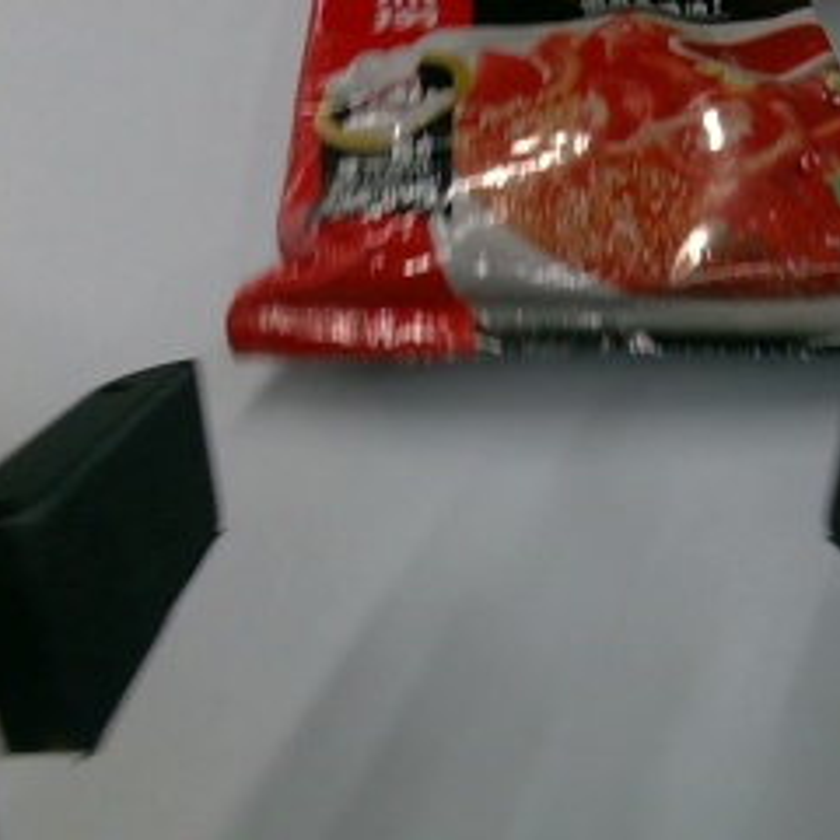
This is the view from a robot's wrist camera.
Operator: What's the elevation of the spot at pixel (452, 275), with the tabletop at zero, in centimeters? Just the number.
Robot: 2.3
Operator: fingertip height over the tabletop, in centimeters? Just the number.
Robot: 4.8
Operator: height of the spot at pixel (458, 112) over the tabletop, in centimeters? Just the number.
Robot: 3.1
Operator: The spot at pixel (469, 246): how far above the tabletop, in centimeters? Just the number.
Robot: 2.5
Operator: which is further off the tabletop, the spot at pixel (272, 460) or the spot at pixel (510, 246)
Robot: spot at pixel (510, 246)
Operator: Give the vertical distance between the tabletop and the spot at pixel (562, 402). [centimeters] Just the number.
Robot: 0.0
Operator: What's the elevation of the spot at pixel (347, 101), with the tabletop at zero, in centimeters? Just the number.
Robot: 2.9
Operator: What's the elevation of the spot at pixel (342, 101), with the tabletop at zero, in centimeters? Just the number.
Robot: 2.9
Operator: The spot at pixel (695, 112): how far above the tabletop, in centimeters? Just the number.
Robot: 3.2
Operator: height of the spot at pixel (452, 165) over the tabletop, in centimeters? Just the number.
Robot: 2.9
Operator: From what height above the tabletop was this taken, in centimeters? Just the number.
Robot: 14.2
